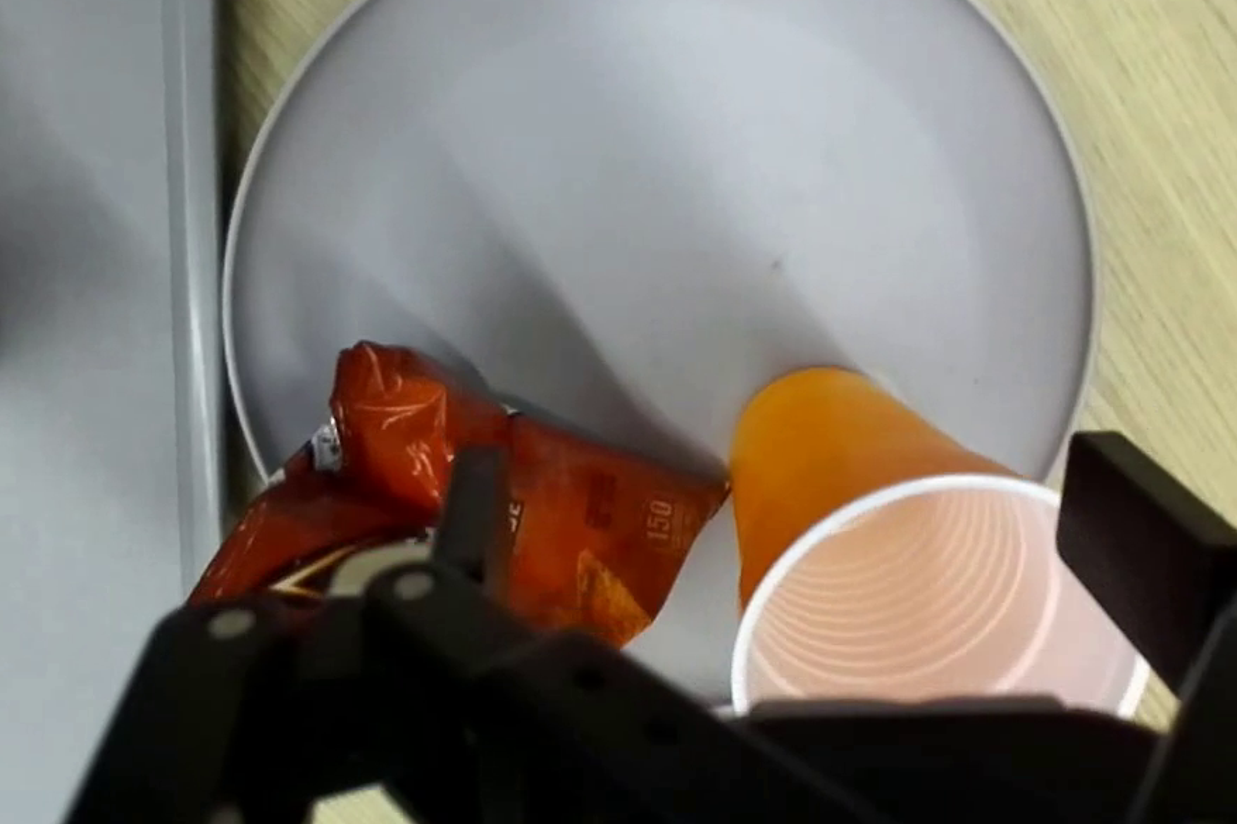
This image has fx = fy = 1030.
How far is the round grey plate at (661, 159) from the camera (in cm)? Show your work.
Real span ≈ 24.3 cm
Opposite edges: (247, 171), (1076, 179)
Span in pixels = √((1076 − 247)² + (179 − 171)²) = 829 px
Distance from the camera = focal length × real span / span in pixels = 1030 × 24.3 / 829 = 30.2 cm
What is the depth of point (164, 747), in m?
0.088
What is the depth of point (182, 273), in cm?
31.5
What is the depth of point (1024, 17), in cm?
30.1
